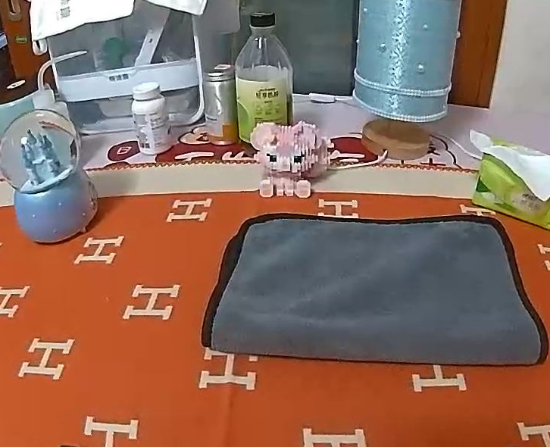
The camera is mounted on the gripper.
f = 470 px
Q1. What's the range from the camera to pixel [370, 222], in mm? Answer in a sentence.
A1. The depth of pixel [370, 222] is 506 millimetres.

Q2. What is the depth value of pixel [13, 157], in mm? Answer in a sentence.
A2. Pixel [13, 157] sits 453 millimetres from the camera.

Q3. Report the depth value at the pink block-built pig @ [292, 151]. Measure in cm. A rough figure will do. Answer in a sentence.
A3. The camera sees the pink block-built pig @ [292, 151] at a depth of 53 centimetres.

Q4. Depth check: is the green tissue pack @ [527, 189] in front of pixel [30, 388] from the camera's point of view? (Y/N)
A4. N

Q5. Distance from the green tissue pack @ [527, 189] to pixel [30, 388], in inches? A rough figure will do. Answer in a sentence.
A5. The direct distance between pixel [30, 388] and the green tissue pack @ [527, 189] works out to 22 inches.

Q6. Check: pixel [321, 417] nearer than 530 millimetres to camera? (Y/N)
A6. Y

